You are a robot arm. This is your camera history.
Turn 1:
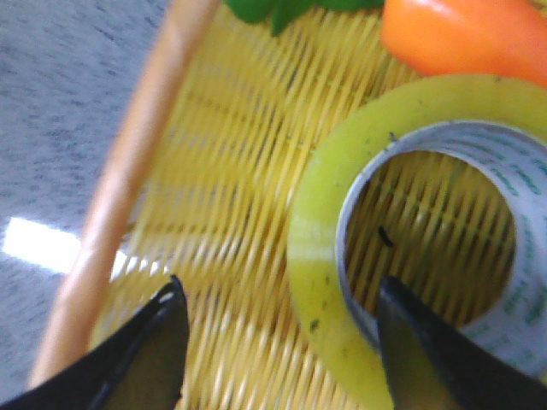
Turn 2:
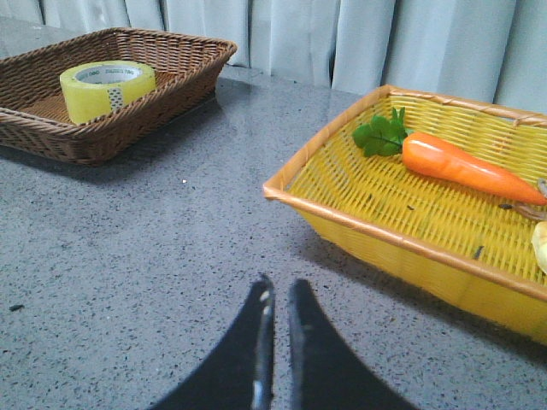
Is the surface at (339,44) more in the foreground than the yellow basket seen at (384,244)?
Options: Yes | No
No
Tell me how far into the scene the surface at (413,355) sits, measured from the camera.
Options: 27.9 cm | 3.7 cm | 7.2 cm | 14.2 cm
27.9 cm
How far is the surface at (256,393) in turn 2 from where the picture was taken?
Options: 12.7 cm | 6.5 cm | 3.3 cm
6.5 cm
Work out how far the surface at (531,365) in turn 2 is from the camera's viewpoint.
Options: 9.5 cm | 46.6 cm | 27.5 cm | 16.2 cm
27.5 cm
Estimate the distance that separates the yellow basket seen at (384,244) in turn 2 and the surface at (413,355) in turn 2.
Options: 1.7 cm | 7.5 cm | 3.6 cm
7.5 cm
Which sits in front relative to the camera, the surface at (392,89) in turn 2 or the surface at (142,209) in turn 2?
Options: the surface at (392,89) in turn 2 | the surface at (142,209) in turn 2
the surface at (142,209) in turn 2
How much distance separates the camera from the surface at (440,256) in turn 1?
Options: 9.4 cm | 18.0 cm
18.0 cm
